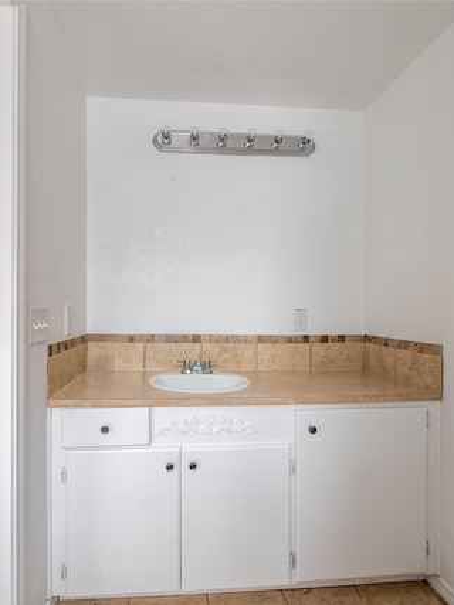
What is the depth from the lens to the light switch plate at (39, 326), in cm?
125.4
